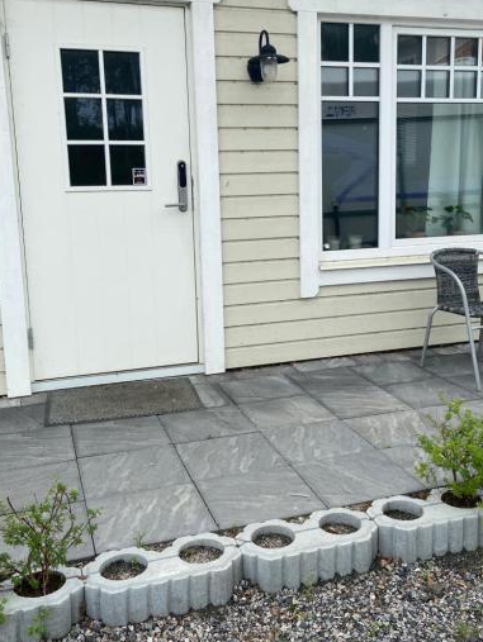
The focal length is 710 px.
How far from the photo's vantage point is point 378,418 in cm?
345

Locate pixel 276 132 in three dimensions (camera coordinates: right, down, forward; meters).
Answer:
(0.20, -1.08, 4.02)

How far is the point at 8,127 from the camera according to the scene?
356cm

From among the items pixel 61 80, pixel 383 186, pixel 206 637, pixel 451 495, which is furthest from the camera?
pixel 383 186

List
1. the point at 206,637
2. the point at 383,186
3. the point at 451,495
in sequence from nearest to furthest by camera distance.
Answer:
the point at 206,637 → the point at 451,495 → the point at 383,186

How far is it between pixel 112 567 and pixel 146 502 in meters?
0.42

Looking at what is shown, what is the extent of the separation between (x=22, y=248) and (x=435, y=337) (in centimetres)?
261

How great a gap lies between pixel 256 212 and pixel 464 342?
1739 millimetres

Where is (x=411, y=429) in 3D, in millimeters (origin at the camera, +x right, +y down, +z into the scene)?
(794, 508, 3301)

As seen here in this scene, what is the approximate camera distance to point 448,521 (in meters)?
2.37

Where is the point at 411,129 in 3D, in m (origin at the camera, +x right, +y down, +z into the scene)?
(1.08, -1.22, 4.41)

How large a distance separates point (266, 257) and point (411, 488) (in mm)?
1814

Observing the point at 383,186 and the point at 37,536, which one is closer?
the point at 37,536

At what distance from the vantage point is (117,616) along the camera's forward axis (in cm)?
208

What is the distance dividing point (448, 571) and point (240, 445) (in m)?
1.14

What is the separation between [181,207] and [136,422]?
1.21 meters

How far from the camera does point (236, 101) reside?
3907 mm

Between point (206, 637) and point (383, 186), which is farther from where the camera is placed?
point (383, 186)

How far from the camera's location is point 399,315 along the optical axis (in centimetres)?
452

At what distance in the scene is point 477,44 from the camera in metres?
4.39

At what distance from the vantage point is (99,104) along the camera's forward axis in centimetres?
373

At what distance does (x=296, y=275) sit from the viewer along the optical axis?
4.23 m

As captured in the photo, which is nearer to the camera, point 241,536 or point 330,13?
point 241,536
